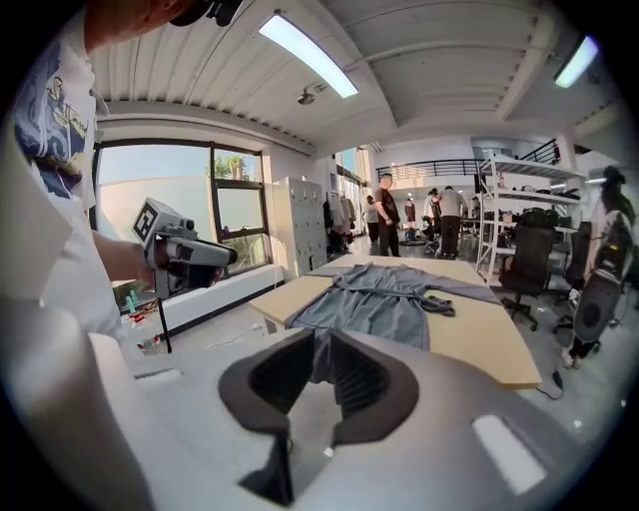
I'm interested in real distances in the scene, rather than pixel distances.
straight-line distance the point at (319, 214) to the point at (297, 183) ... 0.76m
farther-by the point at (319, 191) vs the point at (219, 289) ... 0.99m
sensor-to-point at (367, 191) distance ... 5.94m
